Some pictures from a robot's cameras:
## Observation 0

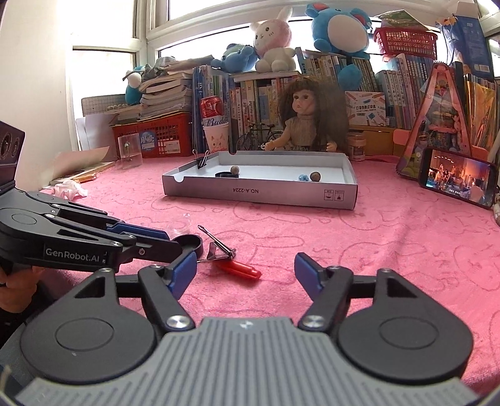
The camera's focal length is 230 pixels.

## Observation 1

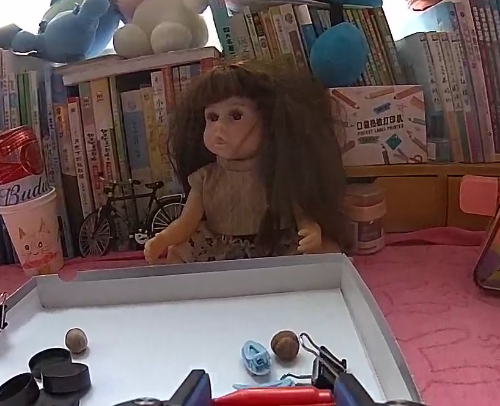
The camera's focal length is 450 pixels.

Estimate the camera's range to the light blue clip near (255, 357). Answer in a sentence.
The depth is 28.2 cm.
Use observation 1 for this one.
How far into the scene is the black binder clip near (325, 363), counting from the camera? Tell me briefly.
26.7 cm or so.
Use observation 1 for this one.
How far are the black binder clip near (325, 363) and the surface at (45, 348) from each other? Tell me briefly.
Around 22.4 cm, point to point.
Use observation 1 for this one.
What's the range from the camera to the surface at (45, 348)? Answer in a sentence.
It's 33.1 cm away.
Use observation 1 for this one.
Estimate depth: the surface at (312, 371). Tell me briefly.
Depth: 27.5 cm.
